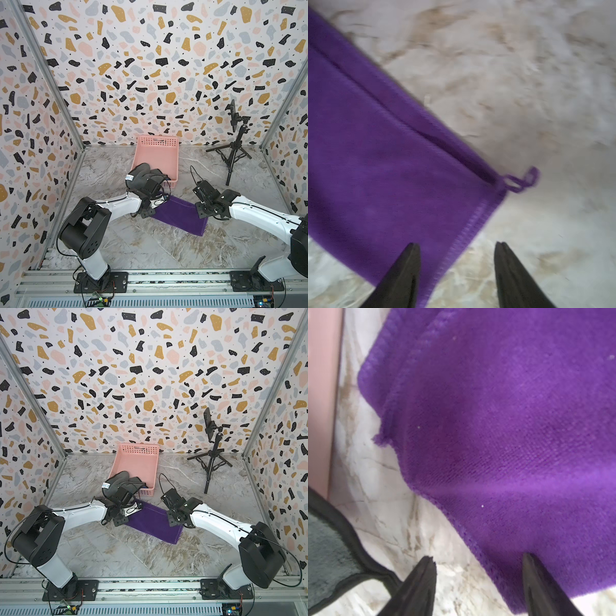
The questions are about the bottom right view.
Query: How far laterally do the gripper fingers have to travel to be aligned with the pink perforated basket at (x=319, y=407)? Tell me briefly.
Result: 0.092 meters left, roughly.
Query: Need depth of the pink perforated basket at (x=319, y=407) from the camera. Tell me briefly.
Result: Its depth is about 0.102 meters.
